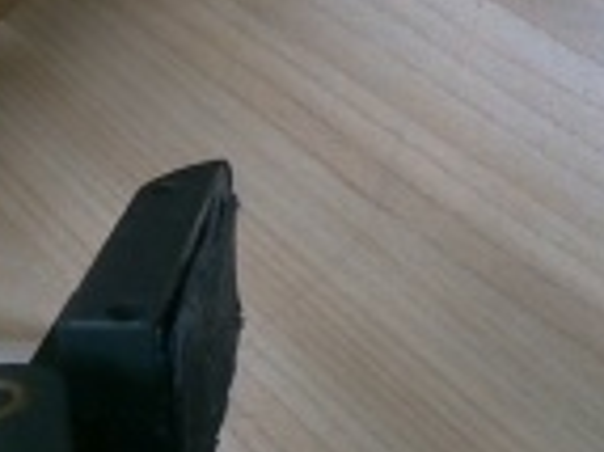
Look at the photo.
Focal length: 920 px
Relative to the camera, the surface at (483, 154) sits at a depth of seven inches.
The surface at (251, 289) is at a depth of seven inches.
The depth of the surface at (31, 35) is seven inches.
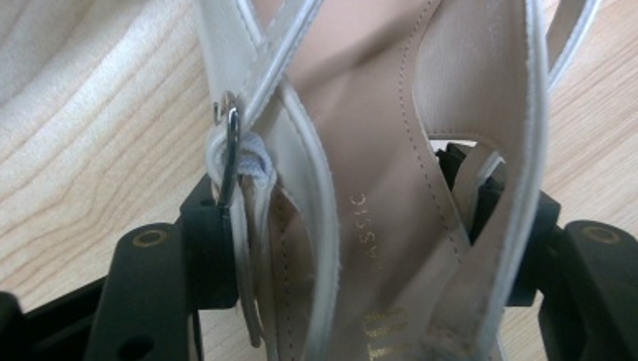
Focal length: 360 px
Relative to the camera, the surface at (48, 285) sits at a depth of five inches.
The surface at (88, 144) is at a depth of four inches.
The depth of the surface at (5, 152) is four inches.
